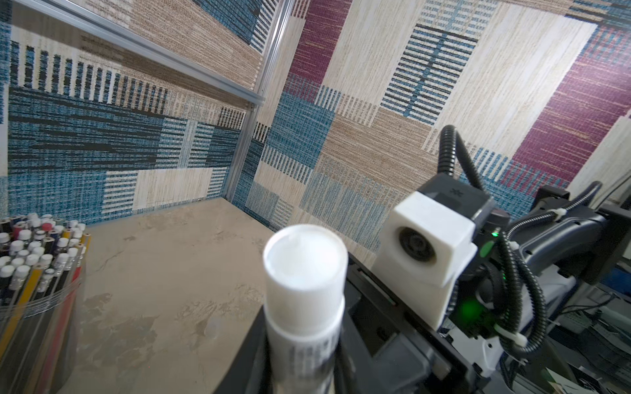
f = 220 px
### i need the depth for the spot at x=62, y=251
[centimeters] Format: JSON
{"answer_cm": 21.0}

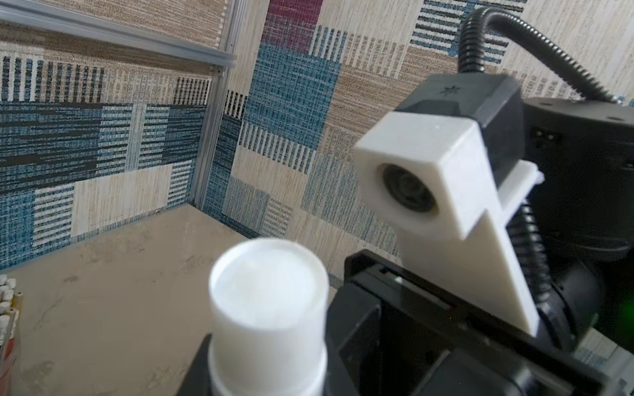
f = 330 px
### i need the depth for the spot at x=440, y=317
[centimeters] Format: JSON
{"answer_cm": 13.9}

